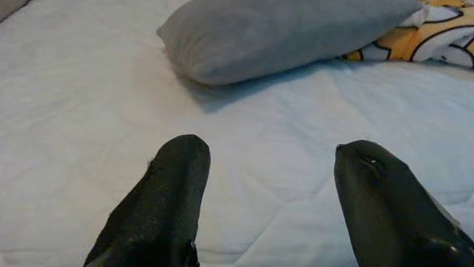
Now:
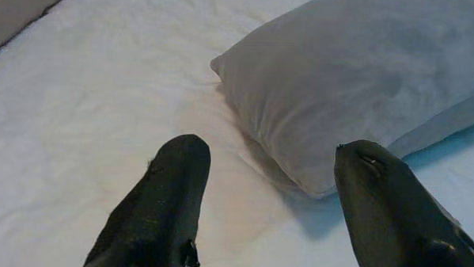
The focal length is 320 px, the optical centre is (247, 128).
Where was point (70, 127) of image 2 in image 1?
[55, 72]
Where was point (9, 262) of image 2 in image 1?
[22, 133]
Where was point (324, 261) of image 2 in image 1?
[211, 123]
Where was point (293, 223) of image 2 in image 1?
[198, 110]
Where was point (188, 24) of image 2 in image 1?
[144, 13]
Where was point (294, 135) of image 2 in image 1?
[193, 51]
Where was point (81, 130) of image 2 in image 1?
[63, 74]
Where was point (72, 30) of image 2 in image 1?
[50, 17]
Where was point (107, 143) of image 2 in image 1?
[82, 80]
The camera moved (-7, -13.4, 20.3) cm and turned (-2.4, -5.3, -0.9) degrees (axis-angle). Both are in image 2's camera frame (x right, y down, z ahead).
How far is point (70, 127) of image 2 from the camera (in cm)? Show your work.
Match in image 1: (55, 72)
Lens distortion: small
With the camera's turn undone = (55, 72) rotated by (2.4, 5.3, 0.9) degrees = (93, 58)
Disparity in y = 58 - 127 = -69 px
Pixels from centre = 58 - 128 = -70 px
Depth = (focal length * move down - pixels from centre * move ahead) / disparity = (320 * (-13.4) - (-70) * 20.3) / (-69) = (-4288 - (-1421)) / (-69) = -2867 / (-69) = 41.6 cm
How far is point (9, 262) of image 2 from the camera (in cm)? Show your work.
Match in image 1: (22, 133)
Lens distortion: small
With the camera's turn undone = (22, 133) rotated by (2.4, 5.3, 0.9) degrees = (64, 117)
Disparity in y = 117 - 262 = -145 px
Pixels from centre = 117 - 128 = -11 px
Depth = (focal length * move down - pixels from centre * move ahead) / disparity = (320 * (-13.4) - (-11) * 20.3) / (-145) = (-4288 - (-223.3)) / (-145) = -4064.7 / (-145) = 28.0 cm
